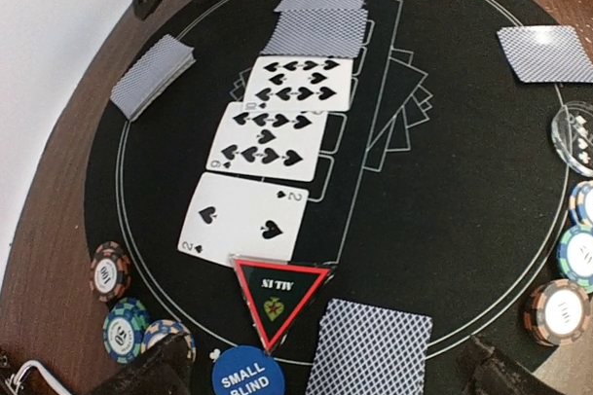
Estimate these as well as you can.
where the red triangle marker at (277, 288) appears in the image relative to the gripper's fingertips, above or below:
Above.
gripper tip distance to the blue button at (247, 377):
11 cm.
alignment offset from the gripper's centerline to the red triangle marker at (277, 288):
Left by 3 cm / down by 4 cm.
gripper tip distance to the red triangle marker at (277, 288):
10 cm.
